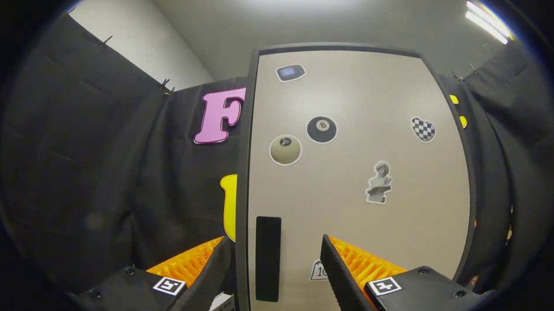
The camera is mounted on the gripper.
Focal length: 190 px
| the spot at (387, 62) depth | 25.4 cm. |
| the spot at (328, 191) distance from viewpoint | 20.7 cm. |
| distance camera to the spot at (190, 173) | 72.3 cm. |
